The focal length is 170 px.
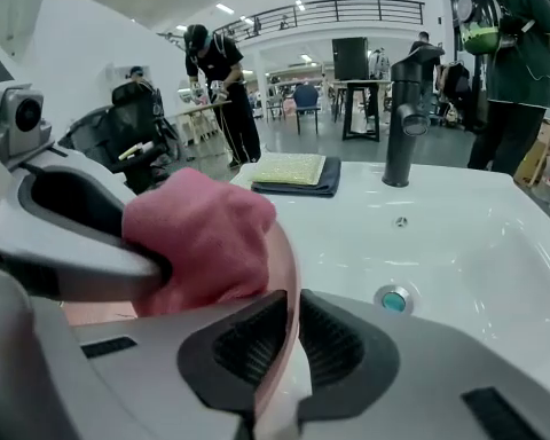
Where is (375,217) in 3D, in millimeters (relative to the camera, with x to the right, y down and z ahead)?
(139, -3, 219)

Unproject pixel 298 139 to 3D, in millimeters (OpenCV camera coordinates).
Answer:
(330, -1179, 2359)

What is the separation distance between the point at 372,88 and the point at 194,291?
238.8 centimetres

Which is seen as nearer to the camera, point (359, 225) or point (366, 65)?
point (359, 225)

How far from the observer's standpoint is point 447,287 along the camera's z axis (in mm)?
136

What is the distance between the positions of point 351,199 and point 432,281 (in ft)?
0.500

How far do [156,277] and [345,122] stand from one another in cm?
238.4

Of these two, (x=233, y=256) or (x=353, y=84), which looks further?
(x=353, y=84)

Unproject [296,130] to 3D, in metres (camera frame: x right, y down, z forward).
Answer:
(0.351, -1.570, 2.784)

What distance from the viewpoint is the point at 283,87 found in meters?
3.555

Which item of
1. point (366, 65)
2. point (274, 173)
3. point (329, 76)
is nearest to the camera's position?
point (274, 173)

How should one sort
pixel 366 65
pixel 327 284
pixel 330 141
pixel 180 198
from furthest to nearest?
pixel 330 141
pixel 366 65
pixel 327 284
pixel 180 198

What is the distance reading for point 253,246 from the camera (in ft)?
0.316

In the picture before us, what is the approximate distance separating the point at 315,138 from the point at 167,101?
3.061 metres

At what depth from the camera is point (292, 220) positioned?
238 mm

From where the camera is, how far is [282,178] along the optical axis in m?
0.275

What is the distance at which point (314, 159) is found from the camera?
0.966 feet

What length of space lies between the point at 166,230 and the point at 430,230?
28.1 cm

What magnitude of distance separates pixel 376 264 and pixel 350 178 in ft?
0.494

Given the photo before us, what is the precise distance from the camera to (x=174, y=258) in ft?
0.261

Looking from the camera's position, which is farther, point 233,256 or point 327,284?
point 327,284

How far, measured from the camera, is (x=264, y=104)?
12.210ft

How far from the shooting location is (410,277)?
0.544ft
